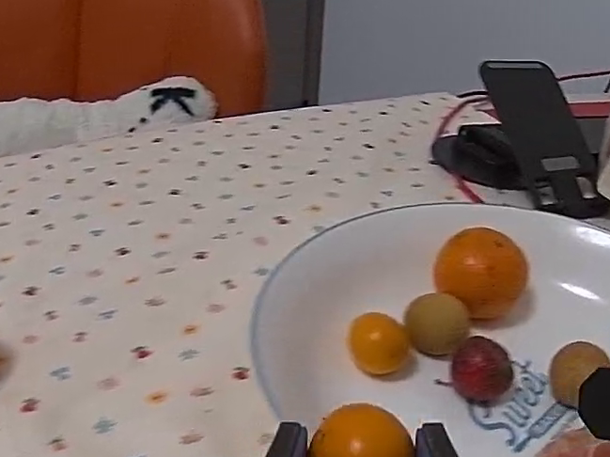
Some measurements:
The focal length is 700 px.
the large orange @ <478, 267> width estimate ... 4.0 cm.
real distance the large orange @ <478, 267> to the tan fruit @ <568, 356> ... 5.6 cm.
